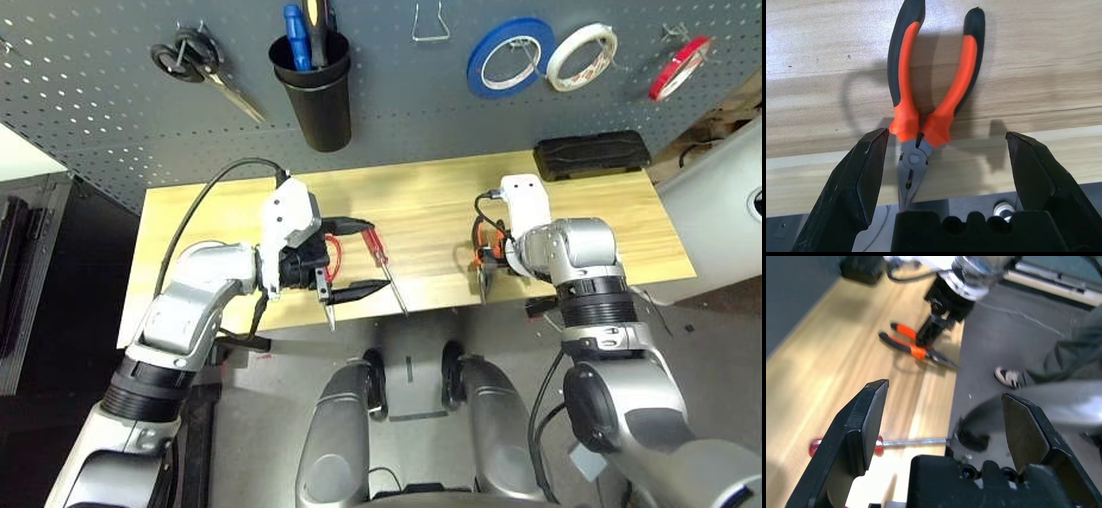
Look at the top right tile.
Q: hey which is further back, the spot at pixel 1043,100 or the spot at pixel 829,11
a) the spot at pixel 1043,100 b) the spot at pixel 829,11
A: a)
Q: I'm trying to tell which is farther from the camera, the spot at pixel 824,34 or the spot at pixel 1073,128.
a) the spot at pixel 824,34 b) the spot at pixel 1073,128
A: b)
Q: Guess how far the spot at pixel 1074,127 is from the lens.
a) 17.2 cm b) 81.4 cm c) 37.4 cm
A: a)
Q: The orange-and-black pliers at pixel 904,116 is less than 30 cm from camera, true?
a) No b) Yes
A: b)
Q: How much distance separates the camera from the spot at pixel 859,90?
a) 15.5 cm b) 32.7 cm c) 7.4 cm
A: a)
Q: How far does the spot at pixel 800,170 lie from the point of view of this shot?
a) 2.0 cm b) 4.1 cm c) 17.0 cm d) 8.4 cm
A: c)
